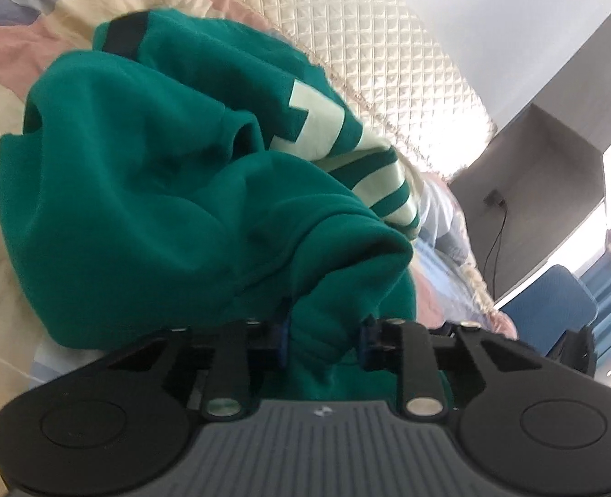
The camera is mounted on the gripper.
Operator: Which is closest to the camera between the surface at (x=512, y=11) and the surface at (x=550, y=145)? Tell me briefly.
Robot: The surface at (x=512, y=11), by the look of it.
Operator: Out of the surface at (x=426, y=255) and the surface at (x=584, y=87), which is closer in? Tell me briefly.
Robot: the surface at (x=426, y=255)
Operator: The surface at (x=221, y=336) and the surface at (x=385, y=89): which of them is farther from the lens? Tell me briefly.
Robot: The surface at (x=385, y=89) is the more distant one.
Operator: Estimate the camera's range to the surface at (x=535, y=222). Tell me briefly.
Robot: Roughly 1538mm.
Operator: how far is the surface at (x=426, y=255) from the surface at (x=550, y=145) in real life
Tell me briefly.
Robot: approx 1308mm
